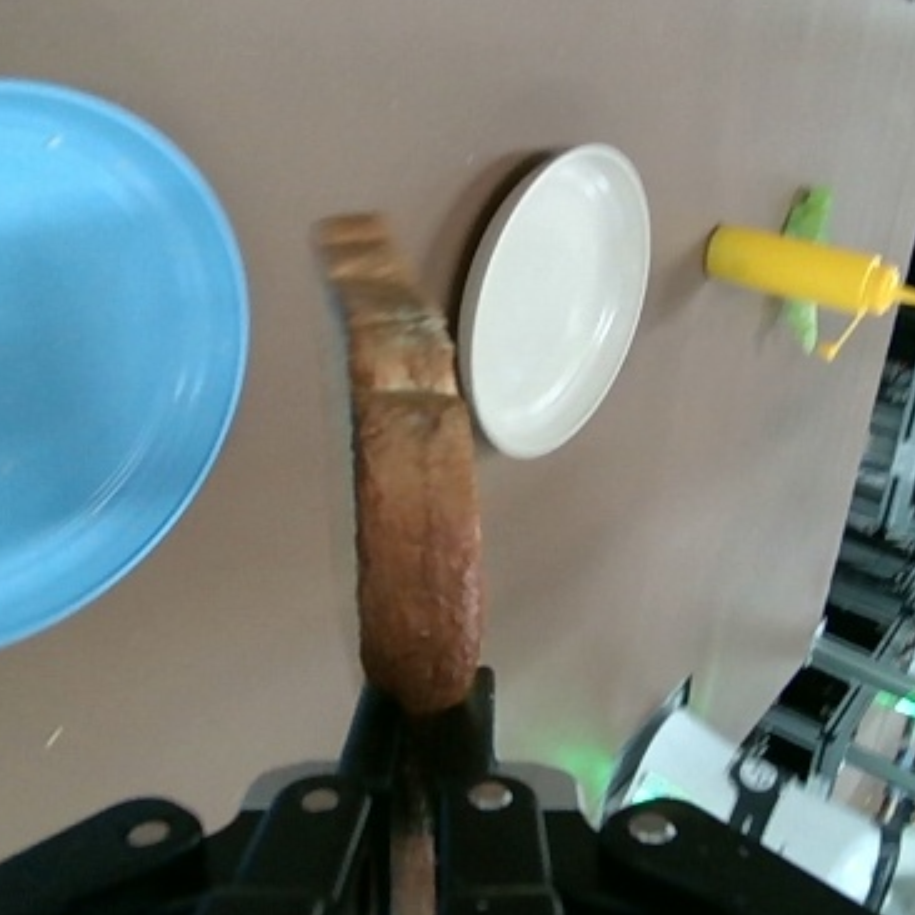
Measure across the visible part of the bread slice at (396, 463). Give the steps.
Physical size ≈ 1.8 cm
Opposite edges: (353, 468), (472, 456)
Size in the image = √((472 − 353)² + (468 − 456)²) = 120 px
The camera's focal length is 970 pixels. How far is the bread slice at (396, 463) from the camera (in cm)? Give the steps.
Distance = focal length × physical size ÷ size in the image = 970 × 1.8 ÷ 120 = 14.6 cm
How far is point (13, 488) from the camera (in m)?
0.355
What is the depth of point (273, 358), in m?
0.458
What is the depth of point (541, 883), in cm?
9.5
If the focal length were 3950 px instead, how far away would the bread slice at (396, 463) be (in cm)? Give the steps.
Distance = focal length × physical size ÷ size in the image = 3950 × 1.8 ÷ 120 = 59.2 cm
